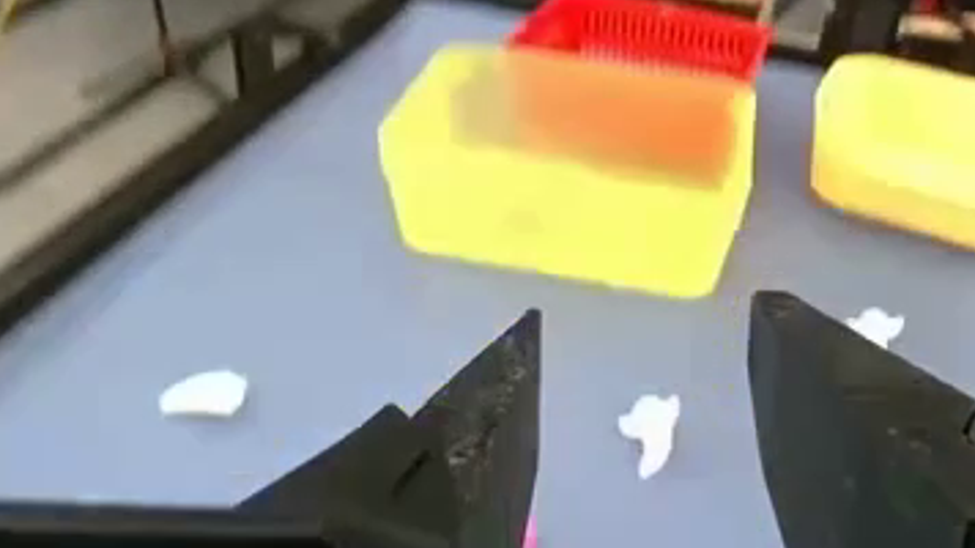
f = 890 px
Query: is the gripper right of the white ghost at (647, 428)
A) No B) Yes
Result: A)
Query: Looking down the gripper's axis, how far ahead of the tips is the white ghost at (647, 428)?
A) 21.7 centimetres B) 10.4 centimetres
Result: A)
